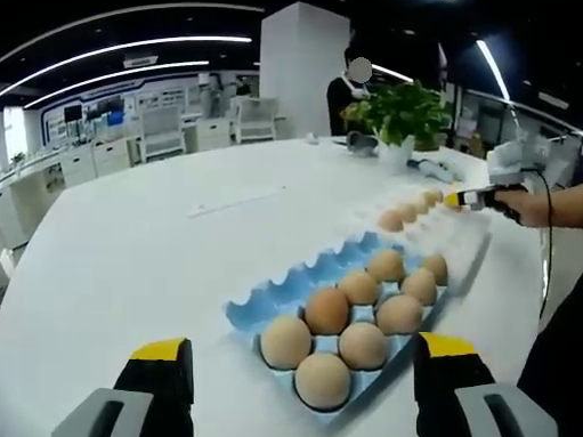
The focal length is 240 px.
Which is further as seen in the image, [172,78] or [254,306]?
[172,78]

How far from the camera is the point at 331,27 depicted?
2.77 meters

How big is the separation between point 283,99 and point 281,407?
139.40 inches

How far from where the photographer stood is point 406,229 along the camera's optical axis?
35.4 centimetres

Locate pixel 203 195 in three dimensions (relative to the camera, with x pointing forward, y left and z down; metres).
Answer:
(0.548, 0.208, -0.055)

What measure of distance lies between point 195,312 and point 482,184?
105.1 centimetres

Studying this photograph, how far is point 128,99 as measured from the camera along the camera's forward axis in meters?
5.22

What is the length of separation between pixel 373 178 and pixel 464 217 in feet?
1.06

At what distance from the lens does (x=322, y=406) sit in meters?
0.13

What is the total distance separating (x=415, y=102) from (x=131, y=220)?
909mm

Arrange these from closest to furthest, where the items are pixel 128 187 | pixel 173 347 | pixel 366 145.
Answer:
1. pixel 173 347
2. pixel 128 187
3. pixel 366 145

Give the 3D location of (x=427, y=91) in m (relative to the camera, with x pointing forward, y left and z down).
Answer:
(0.689, -0.485, -0.464)

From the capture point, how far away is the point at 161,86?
547.2cm

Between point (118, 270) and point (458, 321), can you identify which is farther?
point (118, 270)

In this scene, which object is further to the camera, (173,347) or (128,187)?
(128,187)

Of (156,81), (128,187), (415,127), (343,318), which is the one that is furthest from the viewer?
(156,81)

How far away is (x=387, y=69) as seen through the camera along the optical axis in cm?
391.4

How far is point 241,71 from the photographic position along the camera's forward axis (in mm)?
5724

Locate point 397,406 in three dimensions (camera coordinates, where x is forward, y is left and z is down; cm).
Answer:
(14.5, -8.9, 16.0)

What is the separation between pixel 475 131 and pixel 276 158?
6.50 metres

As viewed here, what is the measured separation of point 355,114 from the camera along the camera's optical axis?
85.7 cm

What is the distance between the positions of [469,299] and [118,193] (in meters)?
0.85

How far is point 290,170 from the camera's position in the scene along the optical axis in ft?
2.37
